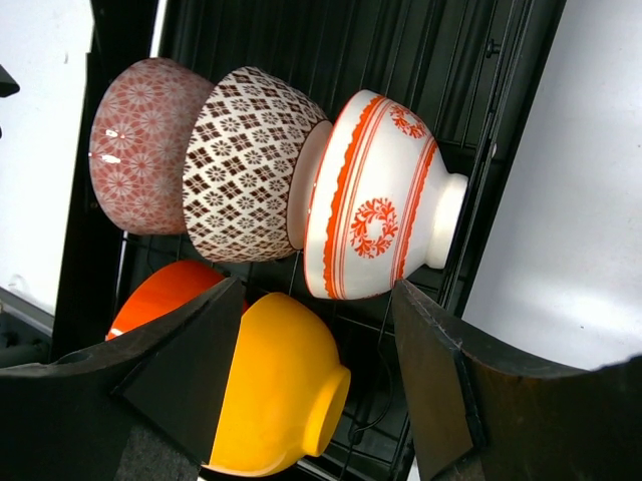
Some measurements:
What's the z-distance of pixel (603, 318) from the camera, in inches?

10.1 in

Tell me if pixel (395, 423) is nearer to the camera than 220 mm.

No

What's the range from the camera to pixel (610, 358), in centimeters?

25.6 cm

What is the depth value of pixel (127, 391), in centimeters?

6.7 cm

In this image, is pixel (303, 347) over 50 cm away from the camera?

No

